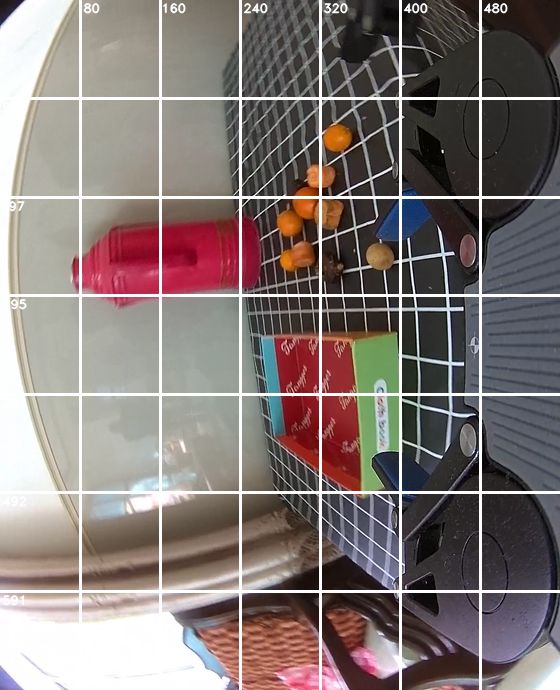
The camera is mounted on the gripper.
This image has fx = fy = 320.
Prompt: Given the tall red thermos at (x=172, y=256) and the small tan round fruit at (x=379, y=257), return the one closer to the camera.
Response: the small tan round fruit

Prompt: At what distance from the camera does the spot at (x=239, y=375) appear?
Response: about 28.7 in

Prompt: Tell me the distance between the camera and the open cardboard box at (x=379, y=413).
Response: about 11.6 in

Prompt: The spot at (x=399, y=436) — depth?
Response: about 12.3 in

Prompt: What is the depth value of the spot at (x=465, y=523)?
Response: about 2.2 in

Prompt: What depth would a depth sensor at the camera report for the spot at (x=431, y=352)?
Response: about 10.6 in

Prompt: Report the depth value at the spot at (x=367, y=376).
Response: about 11.3 in

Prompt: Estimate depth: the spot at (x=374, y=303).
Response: about 13.0 in

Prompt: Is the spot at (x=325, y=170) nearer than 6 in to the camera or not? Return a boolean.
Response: false

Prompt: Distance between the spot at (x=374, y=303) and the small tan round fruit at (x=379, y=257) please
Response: about 2.3 in

